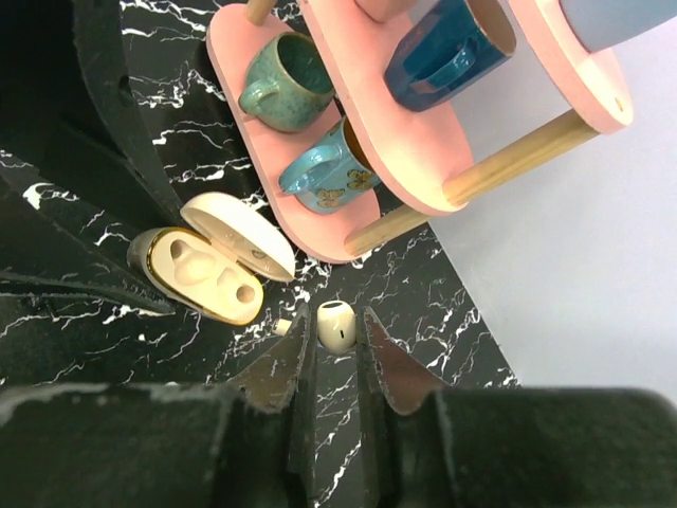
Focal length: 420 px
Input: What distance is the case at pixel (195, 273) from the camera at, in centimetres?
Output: About 15.3 centimetres.
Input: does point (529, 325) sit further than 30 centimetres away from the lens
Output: Yes.
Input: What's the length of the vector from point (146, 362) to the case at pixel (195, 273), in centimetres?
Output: About 28.3 centimetres.
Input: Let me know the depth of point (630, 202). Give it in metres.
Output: About 0.535 metres.
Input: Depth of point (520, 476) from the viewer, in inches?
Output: About 1.2 inches.
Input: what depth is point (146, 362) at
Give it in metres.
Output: About 0.386 metres.
